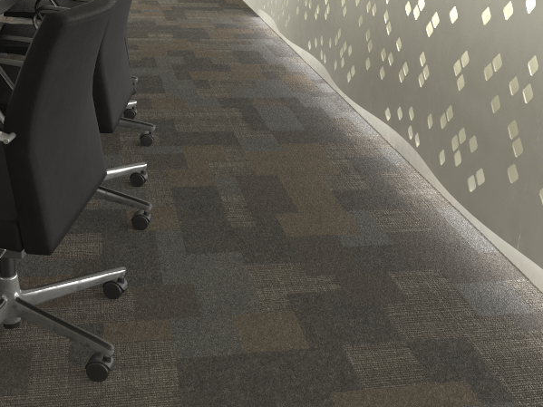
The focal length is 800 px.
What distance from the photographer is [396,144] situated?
121 inches

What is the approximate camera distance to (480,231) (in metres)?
2.42

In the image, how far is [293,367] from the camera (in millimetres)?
1738

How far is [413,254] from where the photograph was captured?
7.42ft

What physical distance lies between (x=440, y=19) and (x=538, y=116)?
2.10 ft

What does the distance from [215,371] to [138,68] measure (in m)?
2.59

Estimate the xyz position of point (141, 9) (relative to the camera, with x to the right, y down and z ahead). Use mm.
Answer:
(-912, -1363, 5576)

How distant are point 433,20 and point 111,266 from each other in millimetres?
1368

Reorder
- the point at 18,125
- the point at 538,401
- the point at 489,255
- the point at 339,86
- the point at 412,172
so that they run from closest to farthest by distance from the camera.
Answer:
the point at 18,125 → the point at 538,401 → the point at 489,255 → the point at 412,172 → the point at 339,86

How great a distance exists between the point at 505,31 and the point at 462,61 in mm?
384

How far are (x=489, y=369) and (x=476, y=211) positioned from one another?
23.3 inches

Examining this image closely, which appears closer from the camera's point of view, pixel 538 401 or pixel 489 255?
pixel 538 401

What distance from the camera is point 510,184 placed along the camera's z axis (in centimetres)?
208

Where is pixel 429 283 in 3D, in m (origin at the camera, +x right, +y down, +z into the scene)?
(0.41, 0.21, 2.11)

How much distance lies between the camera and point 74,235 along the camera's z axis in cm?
227

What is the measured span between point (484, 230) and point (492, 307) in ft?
1.42

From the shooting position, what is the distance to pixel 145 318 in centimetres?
189

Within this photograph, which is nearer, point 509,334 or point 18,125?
point 18,125

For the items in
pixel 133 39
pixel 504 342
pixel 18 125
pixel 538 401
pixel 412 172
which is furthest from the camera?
pixel 133 39

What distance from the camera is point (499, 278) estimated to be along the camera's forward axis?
7.06ft

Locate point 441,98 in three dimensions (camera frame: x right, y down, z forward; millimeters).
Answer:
(527, -327, 2483)

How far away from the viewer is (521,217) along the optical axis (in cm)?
204

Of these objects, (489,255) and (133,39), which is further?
(133,39)
